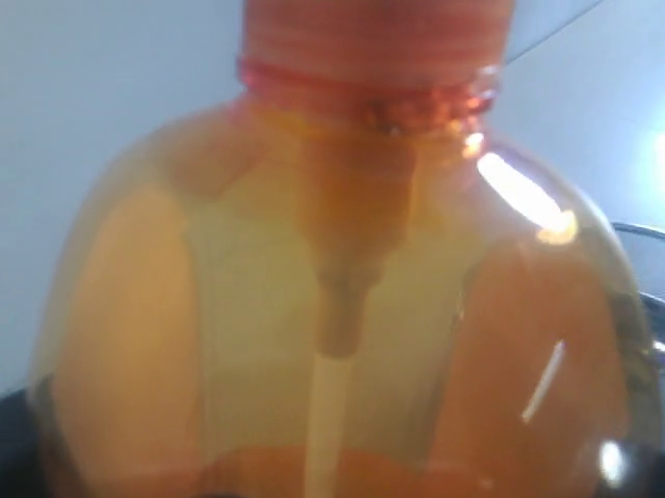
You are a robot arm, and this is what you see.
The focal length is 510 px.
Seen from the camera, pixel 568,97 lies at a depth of 712 millimetres.
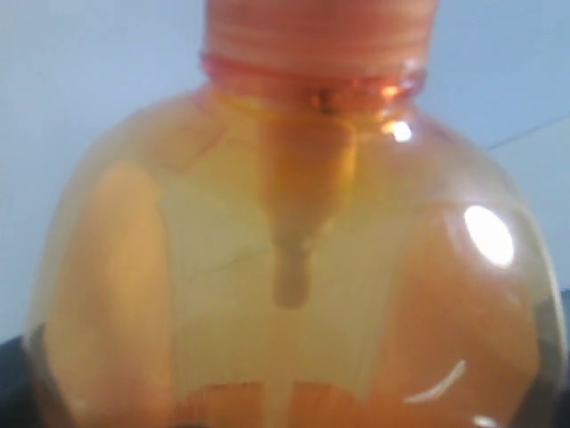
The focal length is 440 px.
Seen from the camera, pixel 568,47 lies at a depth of 500 millimetres.
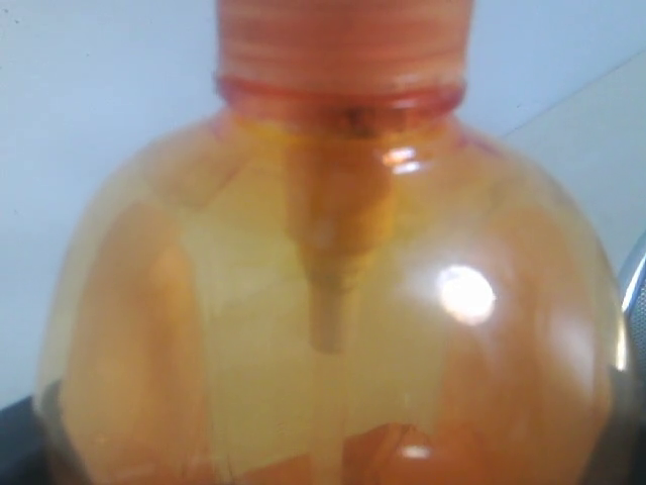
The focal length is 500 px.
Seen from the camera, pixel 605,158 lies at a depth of 325 millimetres.
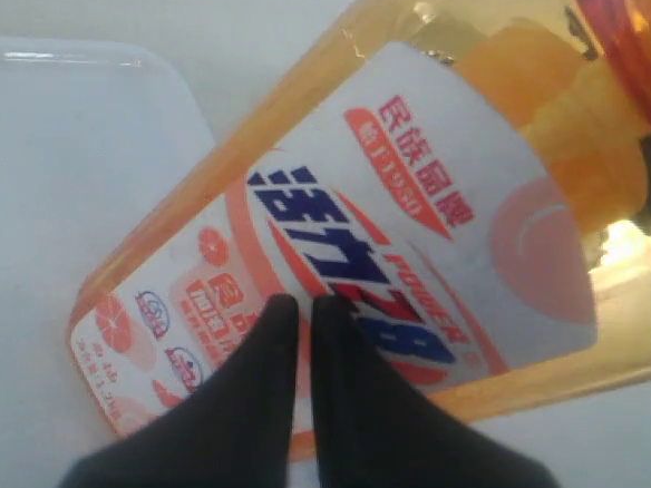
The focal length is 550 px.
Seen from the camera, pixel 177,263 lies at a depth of 149 millimetres.
